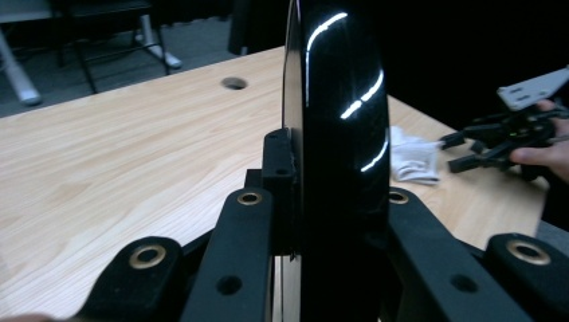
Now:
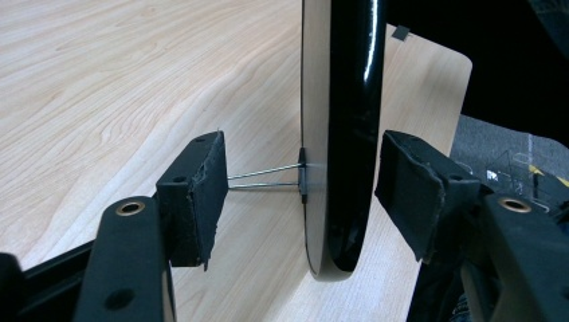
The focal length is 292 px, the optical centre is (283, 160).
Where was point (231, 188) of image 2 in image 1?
hidden
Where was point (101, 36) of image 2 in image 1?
[239, 124]
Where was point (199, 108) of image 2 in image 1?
hidden
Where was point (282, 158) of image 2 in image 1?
hidden
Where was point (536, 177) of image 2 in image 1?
out of view
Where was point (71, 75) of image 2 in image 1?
[221, 154]
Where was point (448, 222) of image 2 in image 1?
on the gripper
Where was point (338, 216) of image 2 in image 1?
on the gripper
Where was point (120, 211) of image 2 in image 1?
on the gripper
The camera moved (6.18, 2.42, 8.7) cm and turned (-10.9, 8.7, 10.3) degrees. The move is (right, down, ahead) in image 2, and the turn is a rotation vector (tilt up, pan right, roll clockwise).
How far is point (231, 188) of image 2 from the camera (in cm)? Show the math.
Same point in image 1: hidden, so can't triangulate
Depth by eye ≈ 23.8 cm
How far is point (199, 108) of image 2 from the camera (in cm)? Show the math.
Same point in image 1: hidden, so can't triangulate
Depth by eye ≈ 29.1 cm
